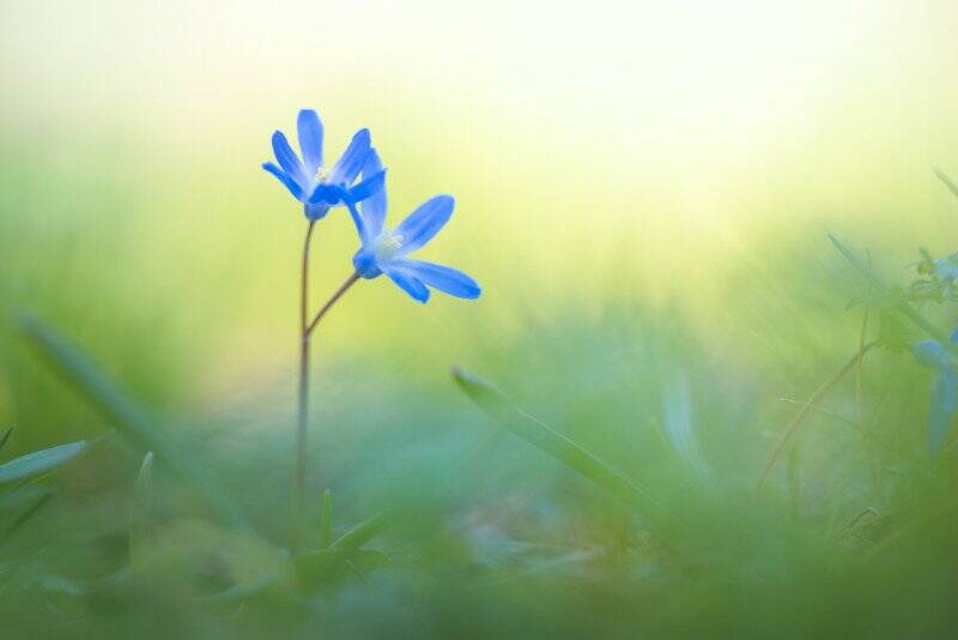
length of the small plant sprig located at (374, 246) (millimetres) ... 75
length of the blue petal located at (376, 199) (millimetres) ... 15
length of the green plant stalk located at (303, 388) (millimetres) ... 52
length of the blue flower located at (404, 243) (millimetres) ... 30
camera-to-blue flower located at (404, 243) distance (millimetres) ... 300
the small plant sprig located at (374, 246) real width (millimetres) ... 31
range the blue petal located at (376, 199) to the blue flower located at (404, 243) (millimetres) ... 9
